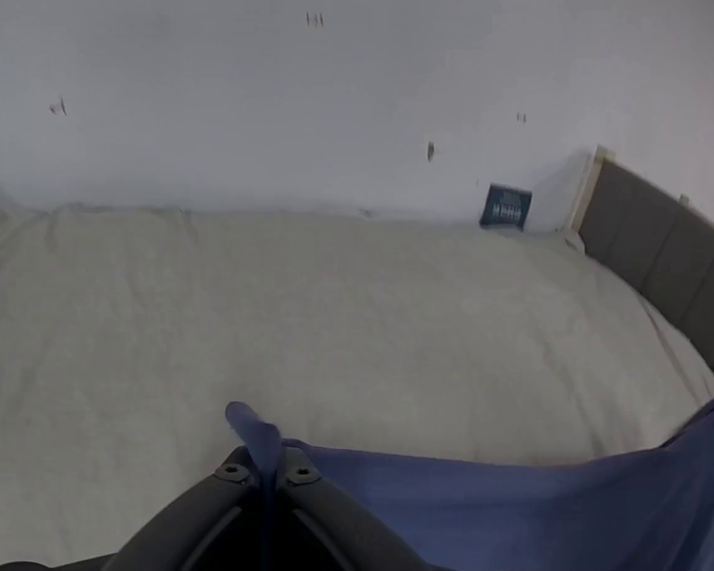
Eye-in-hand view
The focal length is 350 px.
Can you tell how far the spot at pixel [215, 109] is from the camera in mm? approx. 725 mm
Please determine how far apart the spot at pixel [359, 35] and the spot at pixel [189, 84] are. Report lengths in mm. approx. 417 mm
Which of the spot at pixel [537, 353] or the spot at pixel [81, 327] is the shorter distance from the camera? the spot at pixel [81, 327]
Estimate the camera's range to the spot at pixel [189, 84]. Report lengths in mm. approx. 673 mm
